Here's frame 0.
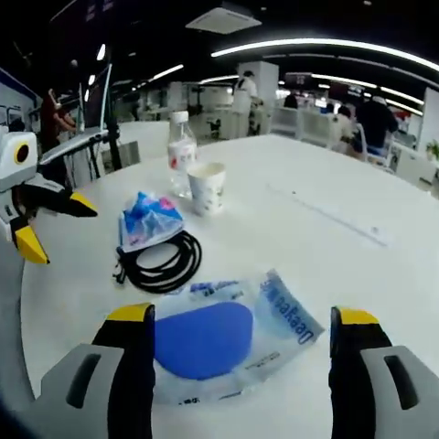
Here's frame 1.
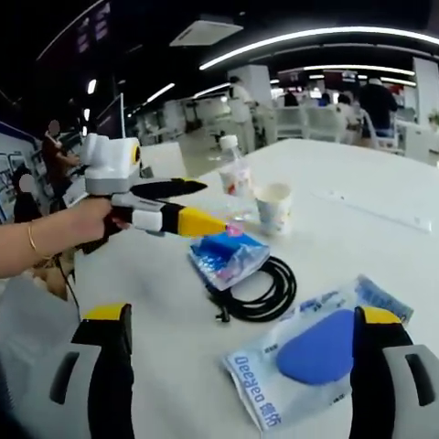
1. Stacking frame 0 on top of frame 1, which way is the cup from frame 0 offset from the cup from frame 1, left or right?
Left
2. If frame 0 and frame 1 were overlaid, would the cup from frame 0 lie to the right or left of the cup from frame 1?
Left
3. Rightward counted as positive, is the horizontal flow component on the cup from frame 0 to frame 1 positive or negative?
Positive
